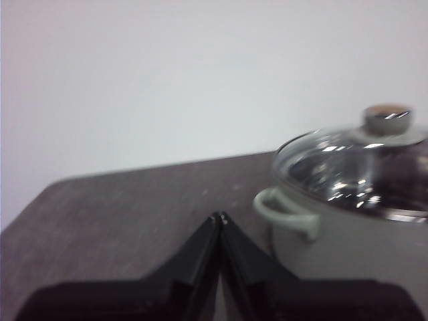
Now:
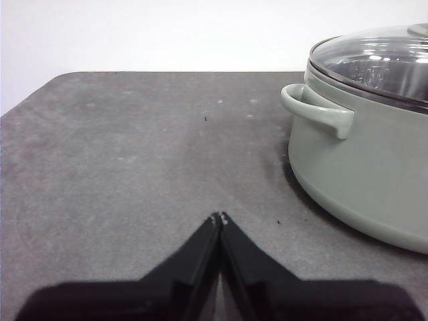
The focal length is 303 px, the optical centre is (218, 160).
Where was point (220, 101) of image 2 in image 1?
[205, 192]
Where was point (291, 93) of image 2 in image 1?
[264, 200]
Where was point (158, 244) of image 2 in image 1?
out of view
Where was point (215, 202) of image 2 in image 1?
hidden
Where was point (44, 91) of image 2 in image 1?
[37, 202]
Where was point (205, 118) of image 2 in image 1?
[193, 212]
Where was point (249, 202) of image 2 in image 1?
hidden
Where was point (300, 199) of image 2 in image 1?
hidden
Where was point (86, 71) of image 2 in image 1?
[76, 175]
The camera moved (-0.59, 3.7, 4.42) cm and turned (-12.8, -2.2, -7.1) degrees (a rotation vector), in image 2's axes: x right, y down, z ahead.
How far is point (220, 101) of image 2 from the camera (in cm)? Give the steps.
Same point in image 1: (205, 192)
Lens distortion: small
With the camera's turn undone = (205, 192) rotated by (12.8, 2.2, 7.1) degrees = (217, 123)
Disparity in y = 123 - 101 = 22 px
Pixels from centre = 123 - 160 = -37 px
Depth = (focal length × move down - pixels from centre × move ahead) / disparity = (303 × 3.7 - (-37) × 4.42) / 22 = (1121.1 - (-163.54)) / 22 = 1284.64 / 22 = 58.4 cm
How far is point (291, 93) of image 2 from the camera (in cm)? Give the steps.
Same point in image 1: (264, 200)
Lens distortion: small
With the camera's turn undone = (264, 200) rotated by (12.8, 2.2, 7.1) degrees = (275, 138)
Disparity in y = 138 - 93 = 45 px
Pixels from centre = 138 - 160 = -22 px
Depth = (focal length × move down - pixels from centre × move ahead) / disparity = (303 × 3.7 - (-22) × 4.42) / 45 = (1121.1 - (-97.24)) / 45 = 1218.34 / 45 = 27.1 cm
